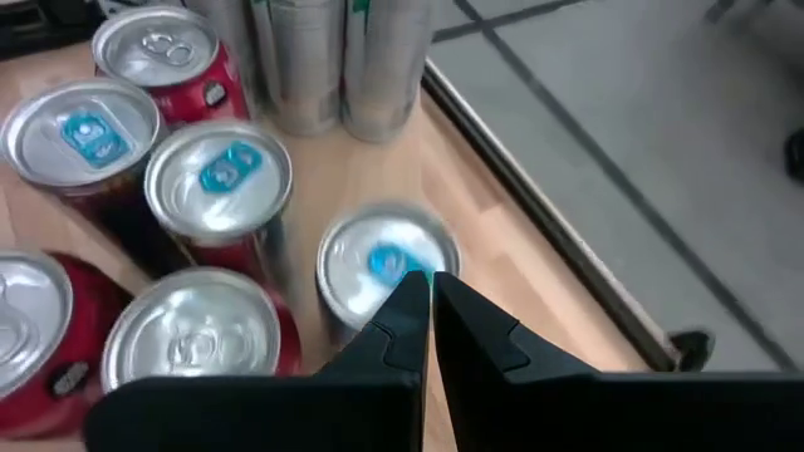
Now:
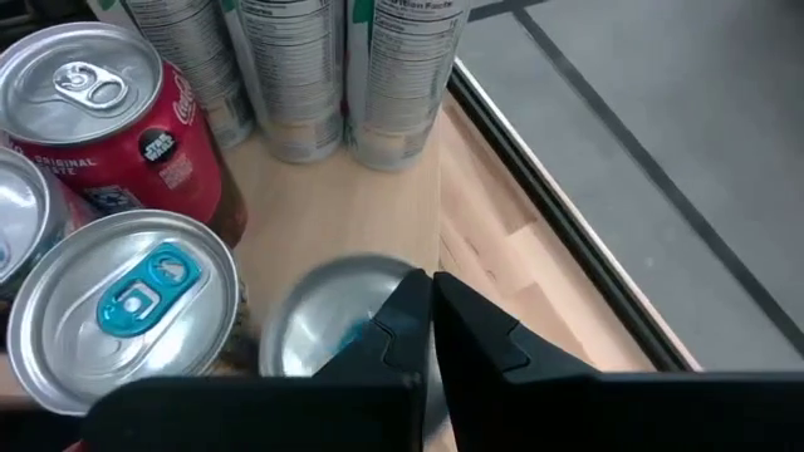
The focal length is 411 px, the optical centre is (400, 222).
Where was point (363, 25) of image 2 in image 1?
[361, 13]
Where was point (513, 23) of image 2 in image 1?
[485, 43]
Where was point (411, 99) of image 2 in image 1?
[396, 76]
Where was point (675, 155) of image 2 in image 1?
[640, 165]
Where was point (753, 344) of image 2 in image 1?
[717, 339]
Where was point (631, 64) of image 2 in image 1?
[597, 82]
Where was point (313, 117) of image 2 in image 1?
[318, 93]
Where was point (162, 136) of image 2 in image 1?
[218, 86]
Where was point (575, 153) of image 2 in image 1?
[548, 164]
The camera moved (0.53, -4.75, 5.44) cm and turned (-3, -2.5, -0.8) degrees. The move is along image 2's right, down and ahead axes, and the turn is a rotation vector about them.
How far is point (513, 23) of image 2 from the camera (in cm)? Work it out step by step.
In image 1: (485, 43)
Lens distortion: small
Corrected for the turn = (485, 43) rotated by (3, 2.5, 0.8) degrees = (509, 16)
Disparity in y = 16 - 23 = -7 px, too small to triangulate
Depth ~ 180.9 cm
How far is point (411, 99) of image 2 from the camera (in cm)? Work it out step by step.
In image 1: (396, 76)
Lens distortion: small
Corrected for the turn = (396, 76) rotated by (3, 2.5, 0.8) degrees = (416, 51)
Disparity in y = 51 - 99 = -48 px
Pixels from centre = 51 - 222 = -171 px
Depth = (focal length * move down - pixels from centre * move ahead) / disparity = (411 * (-4.75) - (-171) * 5.44) / (-48) = (-1952.25 - (-930.24)) / (-48) = -1022.01 / (-48) = 21.3 cm
